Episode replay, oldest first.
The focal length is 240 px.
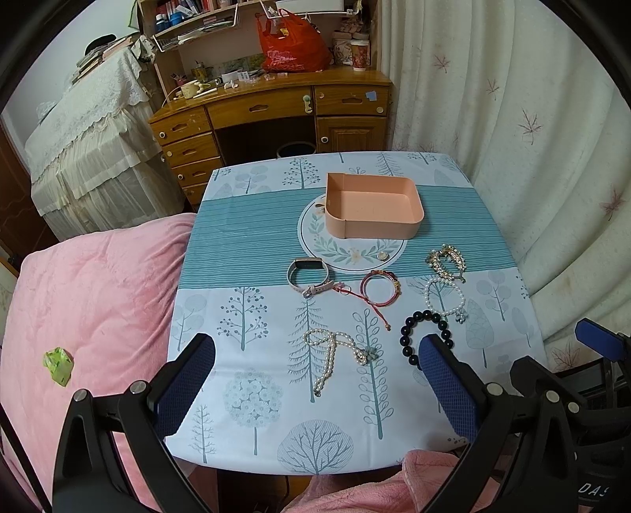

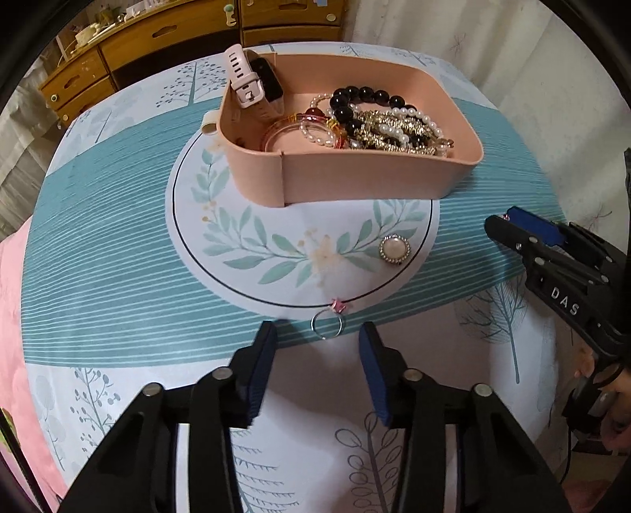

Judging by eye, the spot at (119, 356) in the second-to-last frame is 0.451 metres from the camera.
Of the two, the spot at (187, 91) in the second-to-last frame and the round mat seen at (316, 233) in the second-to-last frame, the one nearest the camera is the round mat seen at (316, 233) in the second-to-last frame.
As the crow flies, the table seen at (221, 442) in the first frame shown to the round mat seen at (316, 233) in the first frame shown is 0.384 metres.
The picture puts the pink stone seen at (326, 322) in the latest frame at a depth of 0.131 metres.
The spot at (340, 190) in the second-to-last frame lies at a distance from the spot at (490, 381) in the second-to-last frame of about 0.455 metres.
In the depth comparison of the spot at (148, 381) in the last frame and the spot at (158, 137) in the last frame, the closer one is the spot at (148, 381) in the last frame.
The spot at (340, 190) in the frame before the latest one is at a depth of 0.488 metres.
